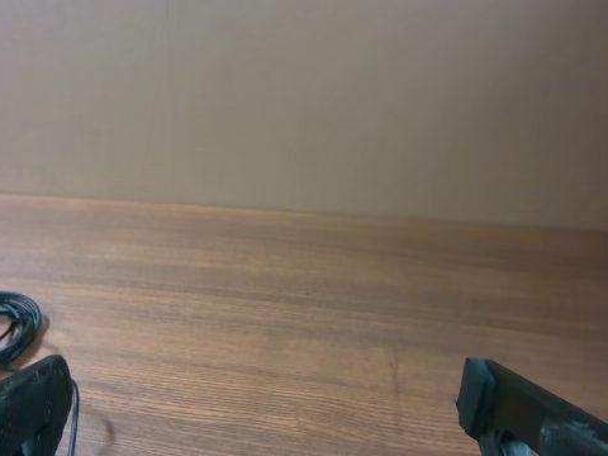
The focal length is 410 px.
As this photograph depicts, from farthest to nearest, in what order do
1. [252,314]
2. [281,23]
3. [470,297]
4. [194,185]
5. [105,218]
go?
[194,185] > [105,218] > [281,23] > [470,297] > [252,314]

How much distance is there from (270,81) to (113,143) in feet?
0.844

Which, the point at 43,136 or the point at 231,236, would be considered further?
the point at 43,136

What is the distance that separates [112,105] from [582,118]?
25.02 inches

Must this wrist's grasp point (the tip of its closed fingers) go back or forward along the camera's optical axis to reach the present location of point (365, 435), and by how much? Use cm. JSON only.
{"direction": "forward", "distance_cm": 19.4}

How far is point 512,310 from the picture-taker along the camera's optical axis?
42.9 centimetres

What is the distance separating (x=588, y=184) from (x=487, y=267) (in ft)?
0.729

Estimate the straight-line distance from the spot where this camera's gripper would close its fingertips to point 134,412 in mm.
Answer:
249

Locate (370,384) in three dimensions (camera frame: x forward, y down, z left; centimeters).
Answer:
(33.0, 12.4, -5.2)

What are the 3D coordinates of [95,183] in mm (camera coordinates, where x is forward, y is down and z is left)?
(630, -72, 333)

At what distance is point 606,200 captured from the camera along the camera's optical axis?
60.1cm

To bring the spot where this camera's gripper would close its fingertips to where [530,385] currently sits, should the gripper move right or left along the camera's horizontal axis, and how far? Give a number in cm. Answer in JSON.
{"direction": "right", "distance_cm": 5.0}

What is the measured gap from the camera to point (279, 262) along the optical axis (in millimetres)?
490

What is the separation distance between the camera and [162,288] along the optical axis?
43.1cm

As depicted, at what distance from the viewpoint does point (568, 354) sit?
376 mm

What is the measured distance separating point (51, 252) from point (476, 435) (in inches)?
20.63

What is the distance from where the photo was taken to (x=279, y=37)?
0.523 metres

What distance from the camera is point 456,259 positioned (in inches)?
20.52

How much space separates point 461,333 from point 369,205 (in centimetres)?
27.0

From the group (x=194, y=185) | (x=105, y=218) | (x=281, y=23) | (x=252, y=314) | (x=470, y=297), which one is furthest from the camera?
(x=194, y=185)

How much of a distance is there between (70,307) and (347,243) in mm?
331

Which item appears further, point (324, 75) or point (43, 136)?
point (43, 136)

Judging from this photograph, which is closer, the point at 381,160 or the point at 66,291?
the point at 66,291

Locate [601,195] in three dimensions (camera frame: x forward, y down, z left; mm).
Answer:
(597, -45, -410)

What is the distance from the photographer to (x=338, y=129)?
57.4cm

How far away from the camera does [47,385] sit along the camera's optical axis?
0.264 feet

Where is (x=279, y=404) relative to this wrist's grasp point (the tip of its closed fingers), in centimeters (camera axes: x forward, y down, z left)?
(21.1, 9.7, 1.1)
